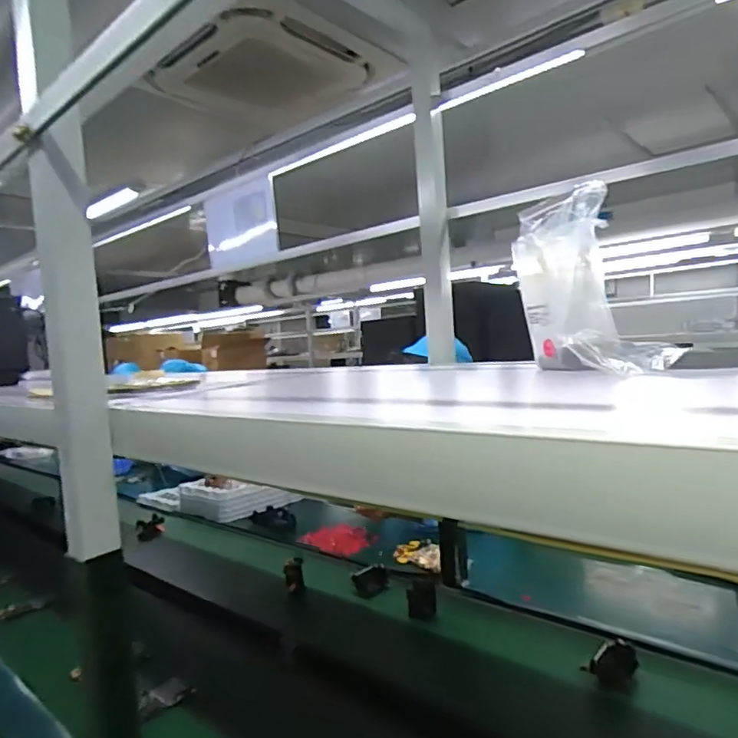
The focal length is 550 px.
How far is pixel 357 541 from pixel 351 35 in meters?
1.875

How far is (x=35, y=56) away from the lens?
1.752 feet

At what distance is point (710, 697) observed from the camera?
767 millimetres

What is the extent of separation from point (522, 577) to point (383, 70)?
2010mm

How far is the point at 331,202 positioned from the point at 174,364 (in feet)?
3.569

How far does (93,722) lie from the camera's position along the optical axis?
0.586 metres

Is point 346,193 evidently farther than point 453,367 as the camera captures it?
Yes

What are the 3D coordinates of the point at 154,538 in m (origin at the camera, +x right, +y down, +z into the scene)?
(-0.638, 0.504, 1.652)

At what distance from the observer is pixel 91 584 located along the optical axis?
57.4cm

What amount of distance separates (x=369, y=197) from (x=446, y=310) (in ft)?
2.183

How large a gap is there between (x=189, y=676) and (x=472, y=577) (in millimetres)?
580

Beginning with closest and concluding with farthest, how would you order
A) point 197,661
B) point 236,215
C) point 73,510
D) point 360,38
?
1. point 73,510
2. point 197,661
3. point 236,215
4. point 360,38

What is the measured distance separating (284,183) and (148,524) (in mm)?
1040

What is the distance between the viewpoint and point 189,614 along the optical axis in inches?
36.04

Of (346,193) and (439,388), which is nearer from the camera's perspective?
(439,388)

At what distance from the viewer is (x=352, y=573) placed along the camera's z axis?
3.794 ft

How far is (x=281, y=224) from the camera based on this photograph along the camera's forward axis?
142.3 cm

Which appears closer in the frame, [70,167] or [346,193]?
[70,167]

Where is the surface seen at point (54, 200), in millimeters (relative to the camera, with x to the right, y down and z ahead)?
(-321, -172, 566)

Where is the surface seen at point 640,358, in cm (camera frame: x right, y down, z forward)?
(34.4, -1.3, 70.2)

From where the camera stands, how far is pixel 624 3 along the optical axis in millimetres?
978

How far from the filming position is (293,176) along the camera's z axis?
4.662ft

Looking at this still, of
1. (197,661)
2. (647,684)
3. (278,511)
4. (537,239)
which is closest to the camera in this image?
(537,239)
